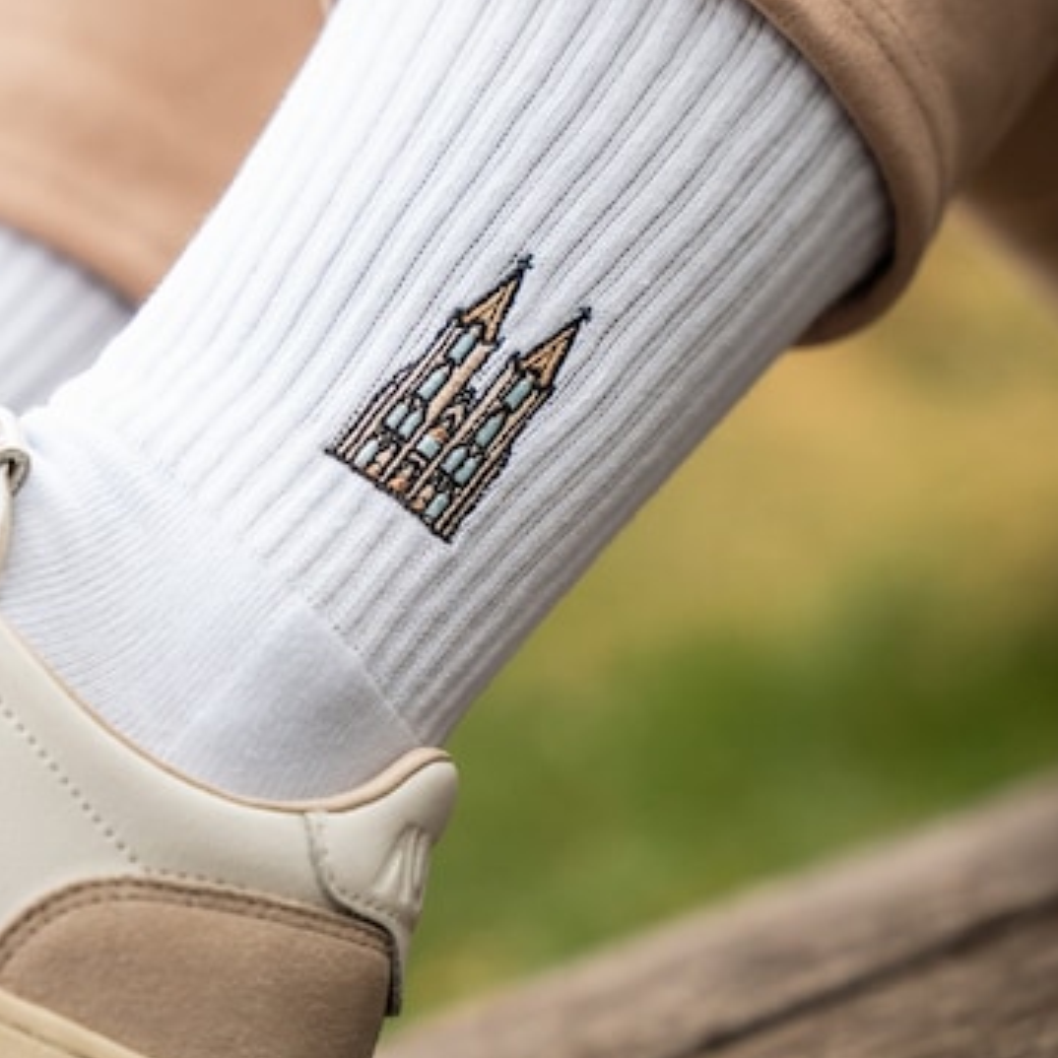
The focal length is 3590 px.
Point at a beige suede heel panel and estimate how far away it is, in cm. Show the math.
Pixel: (214, 991)
Opposite edges: (7, 929), (373, 1038)
Size in the image = sqrt((373 - 7)**2 + (1038 - 929)**2) = 382 px
True size ~ 6.9 cm
Distance = focal length * true size / size in the image = 3590 * 6.9 / 382 = 64.8 cm
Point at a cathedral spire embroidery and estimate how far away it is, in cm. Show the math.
Pixel: (456, 412)
Opposite edges: (388, 495), (533, 264)
Size in the image = sqrt((533 - 388)**2 + (495 - 264)**2) = 273 px
True size ~ 4.9 cm
Distance = focal length * true size / size in the image = 3590 * 4.9 / 273 = 64.4 cm
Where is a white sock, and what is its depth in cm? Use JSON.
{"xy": [364, 279], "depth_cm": 65.5}
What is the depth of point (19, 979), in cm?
63.5
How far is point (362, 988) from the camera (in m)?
0.655
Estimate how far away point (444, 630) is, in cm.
66.3
